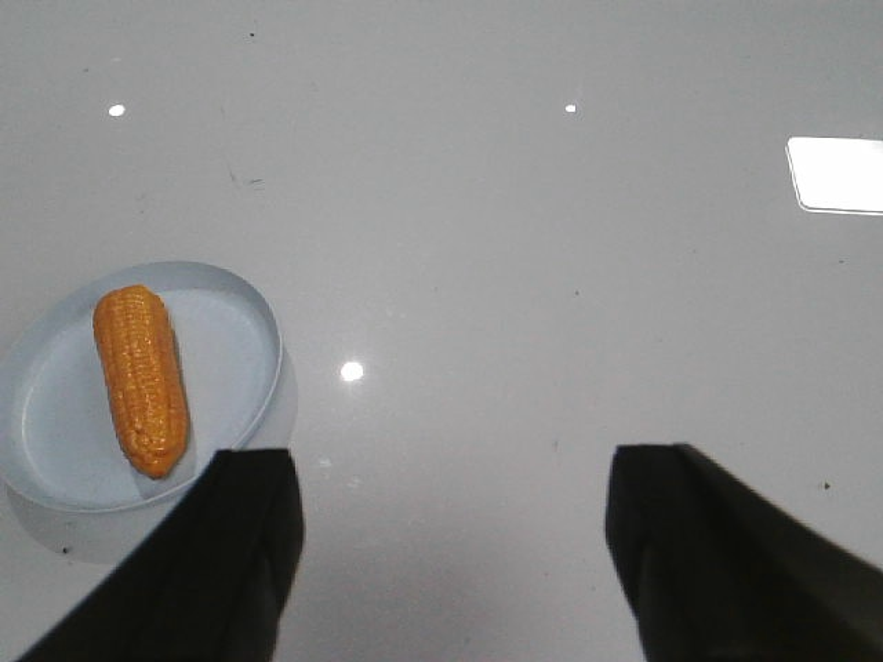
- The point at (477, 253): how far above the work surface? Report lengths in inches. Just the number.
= 0.0
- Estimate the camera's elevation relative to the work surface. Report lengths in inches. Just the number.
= 15.0
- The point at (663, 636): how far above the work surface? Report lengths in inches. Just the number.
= 11.2
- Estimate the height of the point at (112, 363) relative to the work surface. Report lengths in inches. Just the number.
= 1.5
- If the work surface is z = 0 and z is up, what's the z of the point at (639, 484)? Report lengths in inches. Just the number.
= 11.1
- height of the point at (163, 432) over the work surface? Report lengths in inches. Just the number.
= 1.1
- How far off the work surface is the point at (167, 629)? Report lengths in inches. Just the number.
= 11.9
